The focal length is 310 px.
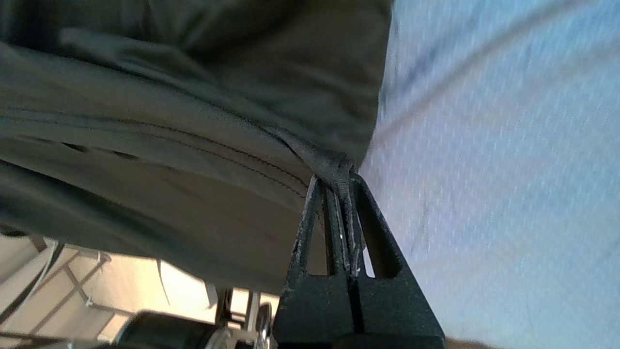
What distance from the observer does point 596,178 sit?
186 mm

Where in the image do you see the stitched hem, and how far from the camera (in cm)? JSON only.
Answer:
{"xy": [193, 145], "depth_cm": 18.9}

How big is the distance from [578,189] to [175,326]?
1.996ft

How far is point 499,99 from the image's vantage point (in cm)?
17.7

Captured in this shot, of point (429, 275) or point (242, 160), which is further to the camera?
point (429, 275)

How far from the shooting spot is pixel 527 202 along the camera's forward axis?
20.5 cm

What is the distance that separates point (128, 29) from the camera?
0.178 metres

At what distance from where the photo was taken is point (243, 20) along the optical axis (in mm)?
165

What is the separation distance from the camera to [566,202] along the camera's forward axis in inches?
7.79

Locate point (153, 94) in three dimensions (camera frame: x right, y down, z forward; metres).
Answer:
(-0.089, -0.047, 0.176)

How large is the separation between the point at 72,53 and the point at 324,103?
153mm

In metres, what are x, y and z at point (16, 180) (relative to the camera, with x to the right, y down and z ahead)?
(-0.217, 0.001, 0.230)

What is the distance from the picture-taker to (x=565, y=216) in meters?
0.202

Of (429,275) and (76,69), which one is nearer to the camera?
(76,69)

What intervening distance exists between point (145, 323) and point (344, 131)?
0.569 meters

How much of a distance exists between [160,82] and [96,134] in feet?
0.186

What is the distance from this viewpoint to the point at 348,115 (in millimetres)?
179
